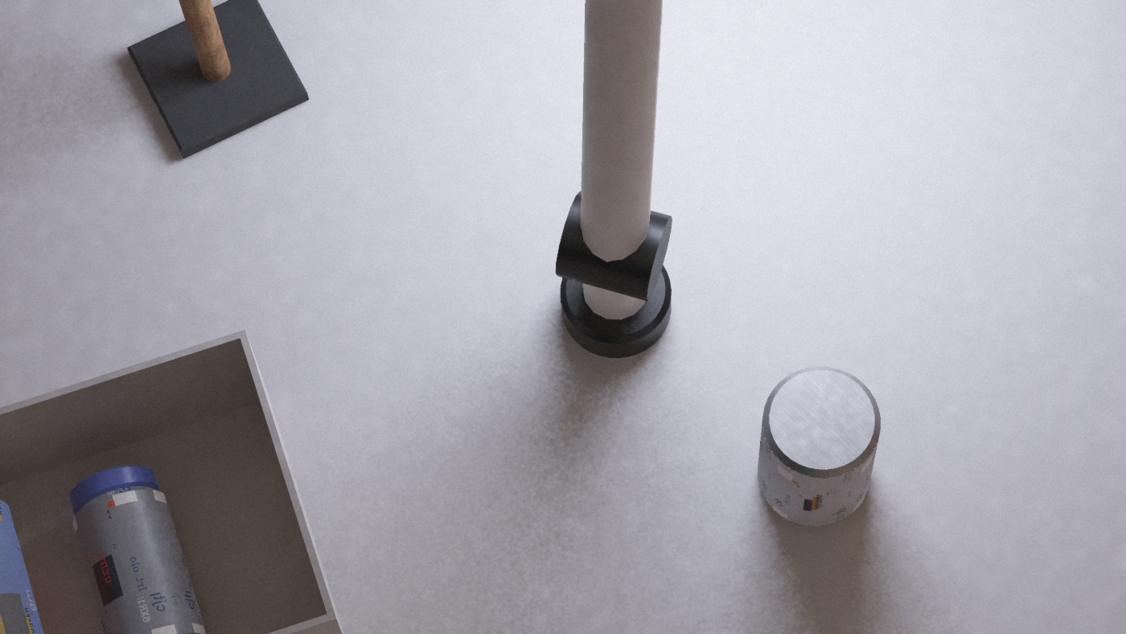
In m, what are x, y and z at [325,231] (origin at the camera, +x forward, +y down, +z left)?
(2.028, -0.059, 0.163)

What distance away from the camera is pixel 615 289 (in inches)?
74.32

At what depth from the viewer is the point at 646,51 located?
1665 mm

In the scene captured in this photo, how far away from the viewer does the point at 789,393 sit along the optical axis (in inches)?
73.13

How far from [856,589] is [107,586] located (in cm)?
48.3

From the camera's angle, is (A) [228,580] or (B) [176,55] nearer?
(A) [228,580]

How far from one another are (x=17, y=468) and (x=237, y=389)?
0.154 metres

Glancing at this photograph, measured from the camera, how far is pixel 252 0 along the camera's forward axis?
2078 mm

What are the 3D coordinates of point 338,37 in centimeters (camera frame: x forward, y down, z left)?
(208.2, -19.7, 15.8)

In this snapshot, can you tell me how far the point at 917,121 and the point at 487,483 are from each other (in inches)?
15.46

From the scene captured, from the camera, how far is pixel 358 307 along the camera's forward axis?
2.007 metres

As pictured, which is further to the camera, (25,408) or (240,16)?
(240,16)

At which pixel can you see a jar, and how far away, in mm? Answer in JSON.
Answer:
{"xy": [133, 554], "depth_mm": 1879}

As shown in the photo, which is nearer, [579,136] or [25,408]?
[25,408]

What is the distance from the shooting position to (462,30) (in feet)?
6.828

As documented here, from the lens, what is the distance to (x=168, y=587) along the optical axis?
187.6cm

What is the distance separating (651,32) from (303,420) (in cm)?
45.5

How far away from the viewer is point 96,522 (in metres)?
1.891
